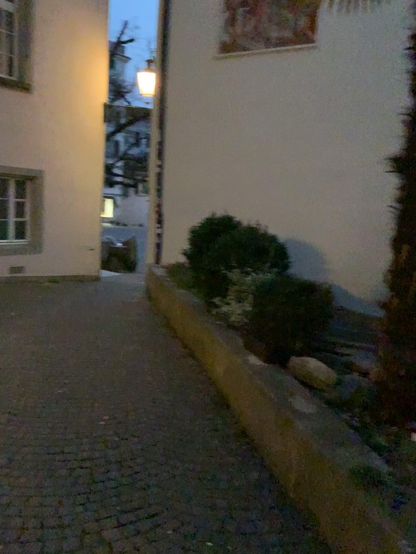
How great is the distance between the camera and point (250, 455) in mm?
2861

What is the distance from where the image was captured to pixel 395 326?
2.55 m

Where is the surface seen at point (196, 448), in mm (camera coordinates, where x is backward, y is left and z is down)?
(-2948, 69, 1049)

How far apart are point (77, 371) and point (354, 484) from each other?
2908 mm

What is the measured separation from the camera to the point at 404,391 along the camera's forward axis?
2544mm

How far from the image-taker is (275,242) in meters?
4.97

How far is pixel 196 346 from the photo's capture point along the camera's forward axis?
4397 millimetres

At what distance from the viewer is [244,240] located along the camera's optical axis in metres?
4.97

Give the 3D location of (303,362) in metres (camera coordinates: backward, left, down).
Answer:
(-3.20, -0.63, 0.57)

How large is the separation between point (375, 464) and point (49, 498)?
1575mm

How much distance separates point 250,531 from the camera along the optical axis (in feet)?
7.10

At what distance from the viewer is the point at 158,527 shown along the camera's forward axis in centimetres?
220

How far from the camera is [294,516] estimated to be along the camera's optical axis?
7.43 ft

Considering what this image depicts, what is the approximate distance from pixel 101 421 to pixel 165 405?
0.52 m

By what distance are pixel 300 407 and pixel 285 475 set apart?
355 mm

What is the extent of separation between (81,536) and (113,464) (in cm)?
62

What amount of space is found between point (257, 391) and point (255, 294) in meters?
1.09

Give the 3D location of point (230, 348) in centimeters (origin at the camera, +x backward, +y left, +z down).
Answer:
(-377, -18, 57)
